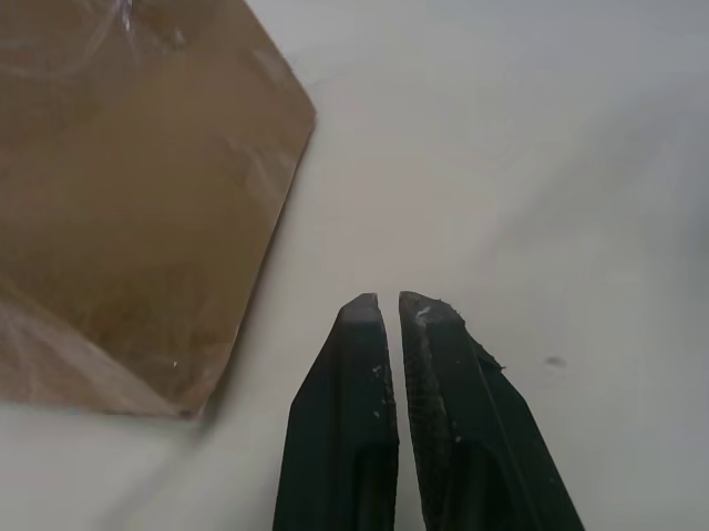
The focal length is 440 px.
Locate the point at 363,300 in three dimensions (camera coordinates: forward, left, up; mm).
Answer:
(92, -1, -7)

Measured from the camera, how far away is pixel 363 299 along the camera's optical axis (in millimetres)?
92

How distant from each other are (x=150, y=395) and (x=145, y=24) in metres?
0.108

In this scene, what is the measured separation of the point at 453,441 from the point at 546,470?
0.042 ft

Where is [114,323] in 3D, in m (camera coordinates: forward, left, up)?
(0.095, 0.053, -0.012)

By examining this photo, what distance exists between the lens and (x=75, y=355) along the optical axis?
3.68 inches

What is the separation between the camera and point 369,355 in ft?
0.234

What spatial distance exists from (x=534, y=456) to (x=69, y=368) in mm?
97

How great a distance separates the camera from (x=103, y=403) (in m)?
0.108

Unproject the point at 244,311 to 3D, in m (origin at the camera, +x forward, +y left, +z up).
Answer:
(0.134, 0.034, -0.014)

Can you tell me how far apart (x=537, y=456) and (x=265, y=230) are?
0.120 meters

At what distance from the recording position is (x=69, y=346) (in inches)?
3.60

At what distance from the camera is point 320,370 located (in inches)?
2.88

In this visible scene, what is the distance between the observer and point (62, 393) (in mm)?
106

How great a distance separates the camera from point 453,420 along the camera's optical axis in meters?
0.060

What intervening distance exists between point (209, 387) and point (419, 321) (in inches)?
2.61

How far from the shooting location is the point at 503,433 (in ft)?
0.200
